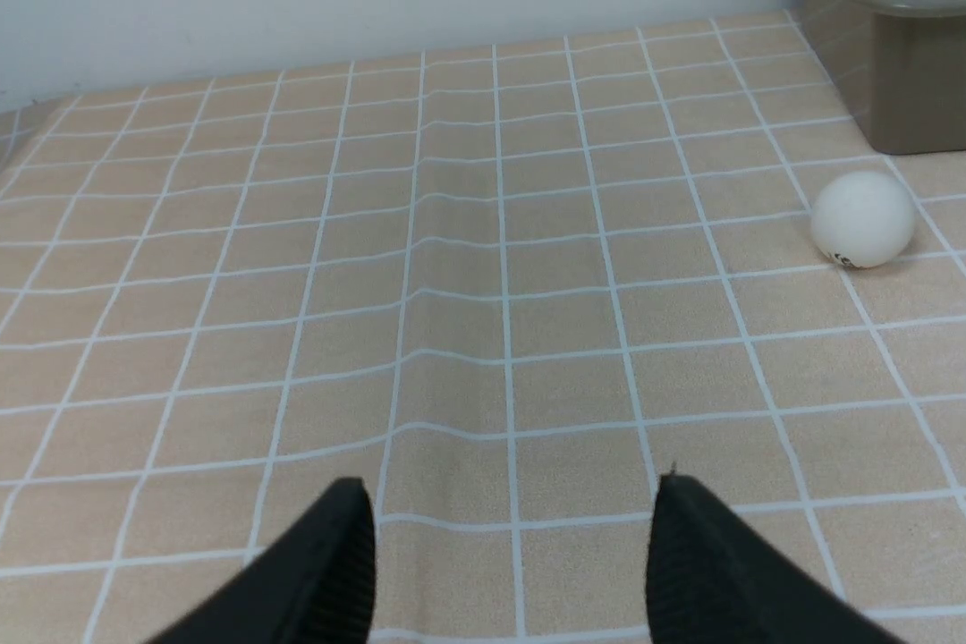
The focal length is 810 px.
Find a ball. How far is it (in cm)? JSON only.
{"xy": [862, 224], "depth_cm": 32.5}
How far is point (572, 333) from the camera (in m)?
0.338
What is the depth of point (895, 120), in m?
0.385
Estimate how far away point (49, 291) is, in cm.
39.9
